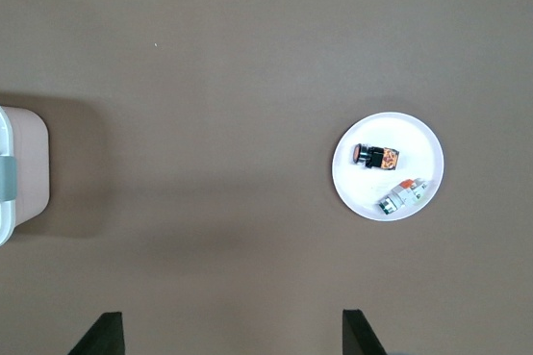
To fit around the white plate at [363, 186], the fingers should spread 18.4 centimetres.
